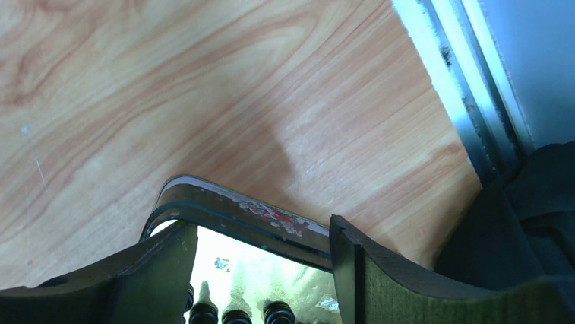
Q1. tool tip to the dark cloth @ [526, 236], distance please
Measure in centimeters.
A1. around 14.5 cm

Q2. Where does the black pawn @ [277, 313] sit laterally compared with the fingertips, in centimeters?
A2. right: 0.7 cm

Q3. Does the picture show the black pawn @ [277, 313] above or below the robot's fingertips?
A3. below

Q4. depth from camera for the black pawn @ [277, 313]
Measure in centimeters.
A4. around 18.7 cm

